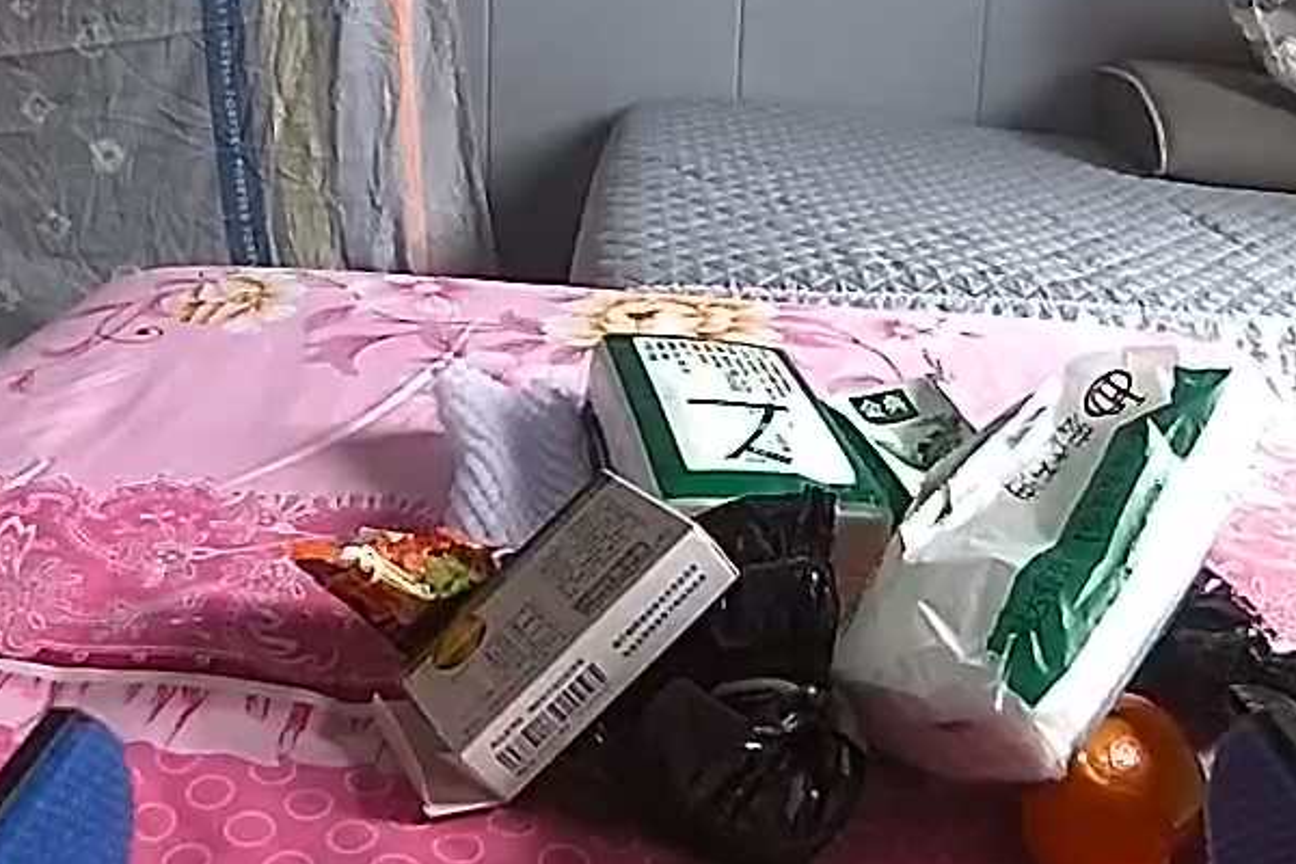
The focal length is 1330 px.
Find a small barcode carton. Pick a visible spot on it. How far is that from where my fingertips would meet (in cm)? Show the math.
Where the fingertips would meet: pixel (672, 686), depth ≈ 13.1 cm
Small barcode carton: pixel (597, 597), depth ≈ 37.4 cm
Ahead = object depth − fingertip depth = 37.4 − 13.1 = 24.3 cm
Right of the fingertips ≈ -2.2 cm
Down from the fingertips ≈ 3.9 cm
Straight-line distance = √(ahead² + right² + down²) = √(24.3² + (-2.2)² + 3.9²) = 24.7 cm
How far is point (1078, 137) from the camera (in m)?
2.134
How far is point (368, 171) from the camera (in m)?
1.588
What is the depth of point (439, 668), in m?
0.394
